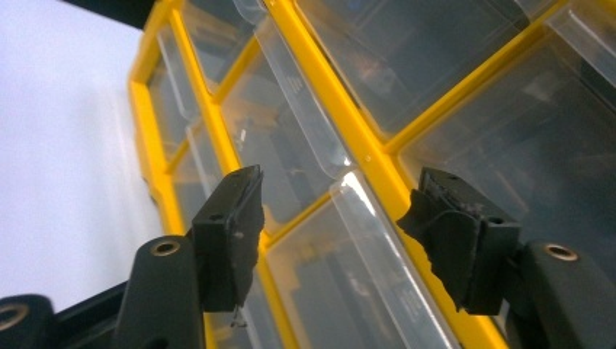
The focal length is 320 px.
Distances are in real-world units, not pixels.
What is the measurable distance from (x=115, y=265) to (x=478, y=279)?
258 mm

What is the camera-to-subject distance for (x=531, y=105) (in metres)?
0.112

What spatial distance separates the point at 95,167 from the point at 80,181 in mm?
18

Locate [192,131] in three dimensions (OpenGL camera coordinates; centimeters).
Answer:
(-8.9, 3.4, -24.6)

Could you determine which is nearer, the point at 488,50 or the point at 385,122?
the point at 488,50

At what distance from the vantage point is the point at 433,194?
0.091 metres

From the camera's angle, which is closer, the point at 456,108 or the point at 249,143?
the point at 456,108

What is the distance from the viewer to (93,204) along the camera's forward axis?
10.22 inches

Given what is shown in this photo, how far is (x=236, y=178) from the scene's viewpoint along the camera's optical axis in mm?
96

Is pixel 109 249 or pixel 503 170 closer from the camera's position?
pixel 503 170

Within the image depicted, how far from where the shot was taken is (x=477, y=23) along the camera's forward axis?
0.407 ft

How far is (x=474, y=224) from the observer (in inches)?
2.84

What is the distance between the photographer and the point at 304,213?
17.2cm

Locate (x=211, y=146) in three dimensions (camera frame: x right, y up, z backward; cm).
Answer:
(-7.1, 2.1, -23.5)

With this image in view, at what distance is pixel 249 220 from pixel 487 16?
0.119 metres

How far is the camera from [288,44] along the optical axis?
7.30 inches

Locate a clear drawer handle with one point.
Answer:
(378, 240)

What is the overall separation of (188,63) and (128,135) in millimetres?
112
